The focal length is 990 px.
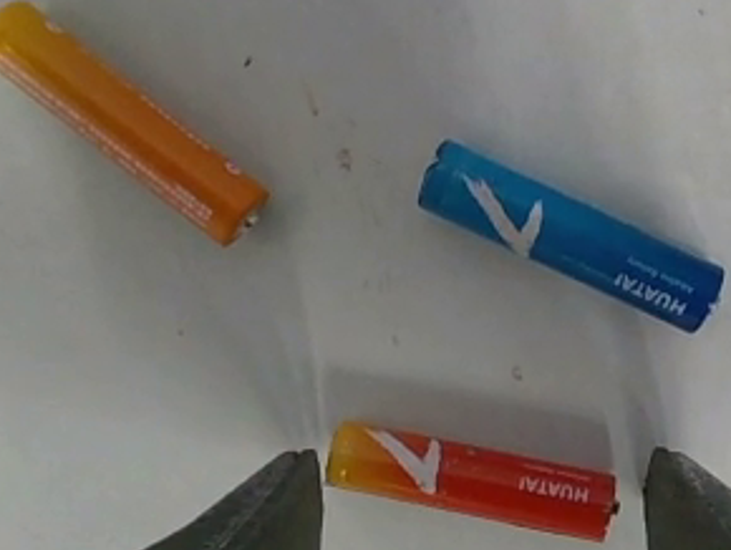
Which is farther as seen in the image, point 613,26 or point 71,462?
point 71,462

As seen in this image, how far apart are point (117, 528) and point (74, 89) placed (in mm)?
72

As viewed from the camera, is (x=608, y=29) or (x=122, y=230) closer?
(x=608, y=29)

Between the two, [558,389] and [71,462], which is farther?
[71,462]

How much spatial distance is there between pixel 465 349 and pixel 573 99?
39 mm

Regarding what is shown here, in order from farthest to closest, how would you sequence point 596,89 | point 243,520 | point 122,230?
1. point 122,230
2. point 596,89
3. point 243,520

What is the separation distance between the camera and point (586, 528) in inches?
5.55

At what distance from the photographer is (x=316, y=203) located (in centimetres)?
14.8

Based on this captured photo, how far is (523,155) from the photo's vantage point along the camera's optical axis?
0.14 meters

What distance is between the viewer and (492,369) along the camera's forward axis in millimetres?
147

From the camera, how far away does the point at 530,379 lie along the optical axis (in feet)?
0.48

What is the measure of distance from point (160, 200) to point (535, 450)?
68mm

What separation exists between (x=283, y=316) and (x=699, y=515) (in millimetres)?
69

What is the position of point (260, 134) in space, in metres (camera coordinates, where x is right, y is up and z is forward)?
(-0.015, 0.020, 0.148)

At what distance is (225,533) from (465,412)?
5.0 centimetres

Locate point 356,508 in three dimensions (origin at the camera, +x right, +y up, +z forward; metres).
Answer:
(-0.001, -0.037, 0.157)

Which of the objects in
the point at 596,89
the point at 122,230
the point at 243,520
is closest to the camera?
the point at 243,520

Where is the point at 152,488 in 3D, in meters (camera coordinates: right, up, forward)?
(-0.035, -0.035, 0.164)

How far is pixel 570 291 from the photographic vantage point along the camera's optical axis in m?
0.14

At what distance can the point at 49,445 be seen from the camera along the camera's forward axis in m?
0.17

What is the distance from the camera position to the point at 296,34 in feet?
0.47

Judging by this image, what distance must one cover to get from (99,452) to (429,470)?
0.184 ft

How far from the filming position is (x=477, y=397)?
14.9 cm
